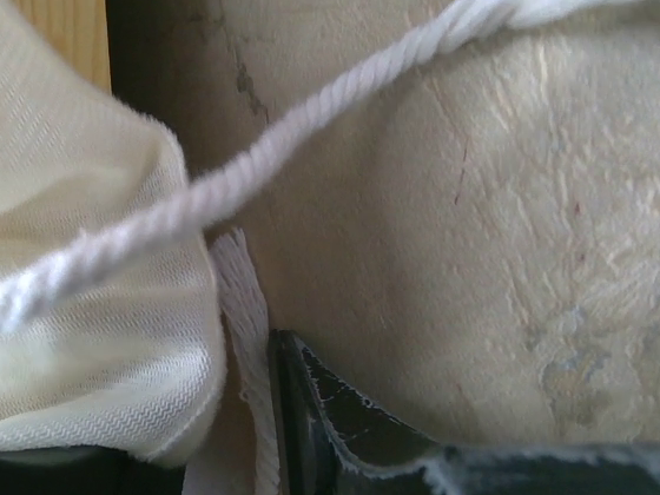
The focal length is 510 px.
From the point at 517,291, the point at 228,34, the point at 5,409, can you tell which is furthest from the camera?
the point at 228,34

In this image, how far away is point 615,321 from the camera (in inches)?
3.44

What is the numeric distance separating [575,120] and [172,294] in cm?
7.0

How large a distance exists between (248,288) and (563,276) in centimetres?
7.7

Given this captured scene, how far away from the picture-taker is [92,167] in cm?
7.6

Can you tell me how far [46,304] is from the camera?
2.76 inches

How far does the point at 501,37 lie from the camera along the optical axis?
0.087 meters

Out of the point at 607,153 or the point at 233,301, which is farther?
the point at 233,301

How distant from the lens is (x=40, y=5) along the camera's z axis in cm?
7.9

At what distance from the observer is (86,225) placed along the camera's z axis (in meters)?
0.078

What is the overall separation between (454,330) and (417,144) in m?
0.038

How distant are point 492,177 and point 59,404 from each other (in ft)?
0.266

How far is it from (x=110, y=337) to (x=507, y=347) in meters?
0.072

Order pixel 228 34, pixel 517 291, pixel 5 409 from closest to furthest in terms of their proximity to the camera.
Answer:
pixel 5 409 → pixel 517 291 → pixel 228 34

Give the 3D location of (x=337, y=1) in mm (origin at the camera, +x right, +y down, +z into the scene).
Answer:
(1, -49, 103)

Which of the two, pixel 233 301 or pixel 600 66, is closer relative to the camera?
pixel 600 66

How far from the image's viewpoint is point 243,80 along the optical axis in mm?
123

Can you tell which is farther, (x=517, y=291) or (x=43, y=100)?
(x=517, y=291)

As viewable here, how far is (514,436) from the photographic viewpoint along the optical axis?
10.3cm

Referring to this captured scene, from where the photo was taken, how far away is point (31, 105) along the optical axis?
0.070 metres

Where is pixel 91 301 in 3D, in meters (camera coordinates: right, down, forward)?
(-0.037, 0.008, 0.075)

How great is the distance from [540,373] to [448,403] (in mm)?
21

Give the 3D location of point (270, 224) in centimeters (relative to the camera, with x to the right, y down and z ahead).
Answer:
(-1.6, -0.6, 12.9)
